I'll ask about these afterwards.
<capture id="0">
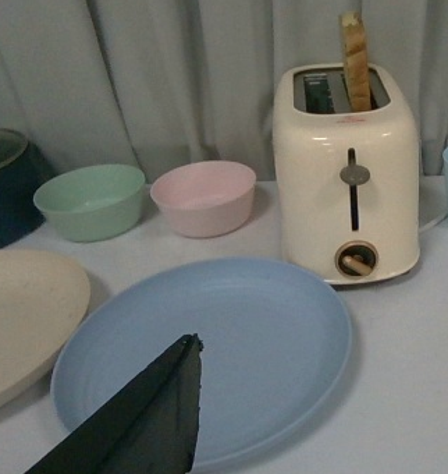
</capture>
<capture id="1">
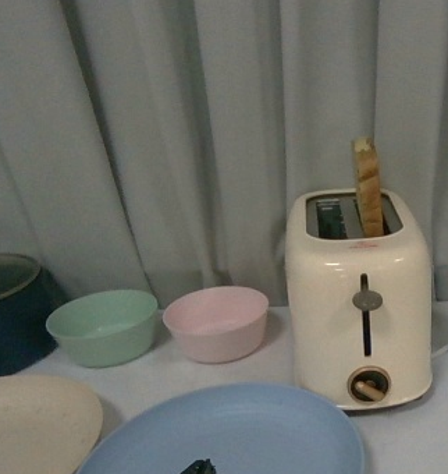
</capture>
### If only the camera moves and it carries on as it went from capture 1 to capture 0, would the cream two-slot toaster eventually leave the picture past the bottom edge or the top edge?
the top edge

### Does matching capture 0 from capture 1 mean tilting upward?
no

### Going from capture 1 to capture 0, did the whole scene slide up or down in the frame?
up

